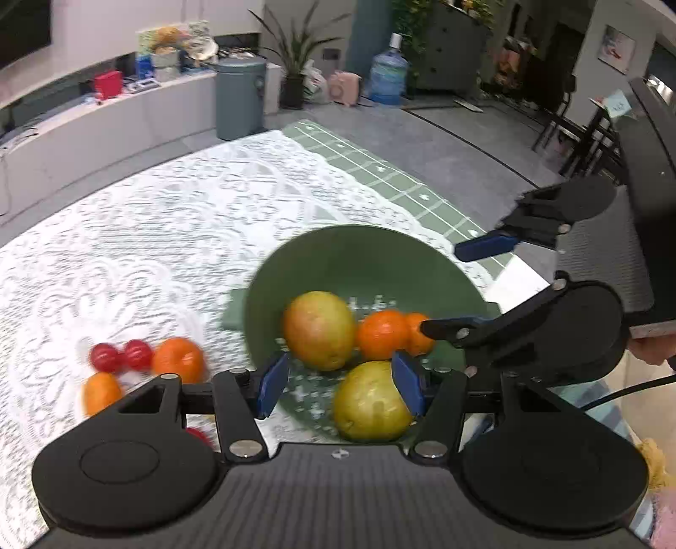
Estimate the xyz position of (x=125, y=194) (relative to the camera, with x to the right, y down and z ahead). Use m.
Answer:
(-0.331, -0.135, 0.393)

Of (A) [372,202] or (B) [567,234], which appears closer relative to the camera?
(B) [567,234]

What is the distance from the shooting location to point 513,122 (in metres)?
2.799

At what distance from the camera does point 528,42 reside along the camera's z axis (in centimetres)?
317.7

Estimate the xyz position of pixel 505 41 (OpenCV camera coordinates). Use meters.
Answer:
(2.440, -3.542, 3.125)

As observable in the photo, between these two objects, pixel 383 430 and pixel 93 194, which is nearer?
pixel 383 430

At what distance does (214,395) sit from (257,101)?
1521 mm

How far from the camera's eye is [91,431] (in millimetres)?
50

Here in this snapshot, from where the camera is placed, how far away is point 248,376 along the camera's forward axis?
4.35 inches

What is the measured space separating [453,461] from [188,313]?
29.1 centimetres

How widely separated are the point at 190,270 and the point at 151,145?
4.426ft

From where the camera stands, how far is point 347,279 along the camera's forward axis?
31.7 cm

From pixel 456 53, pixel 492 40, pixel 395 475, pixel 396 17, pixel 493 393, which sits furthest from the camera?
pixel 492 40

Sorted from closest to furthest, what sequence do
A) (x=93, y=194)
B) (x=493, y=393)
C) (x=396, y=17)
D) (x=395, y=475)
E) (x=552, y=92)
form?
(x=395, y=475) → (x=493, y=393) → (x=93, y=194) → (x=396, y=17) → (x=552, y=92)

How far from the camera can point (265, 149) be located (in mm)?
520

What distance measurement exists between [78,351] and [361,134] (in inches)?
67.42

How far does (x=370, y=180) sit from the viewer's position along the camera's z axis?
0.501m

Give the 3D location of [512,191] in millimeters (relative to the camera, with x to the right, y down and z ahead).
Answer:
(979, -513, 1548)

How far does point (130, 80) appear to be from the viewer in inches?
43.21

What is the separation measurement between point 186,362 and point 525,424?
22.8 centimetres

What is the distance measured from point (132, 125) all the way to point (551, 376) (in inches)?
63.90

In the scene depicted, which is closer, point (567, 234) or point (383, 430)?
point (567, 234)

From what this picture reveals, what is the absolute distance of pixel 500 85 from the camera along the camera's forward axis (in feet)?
11.629
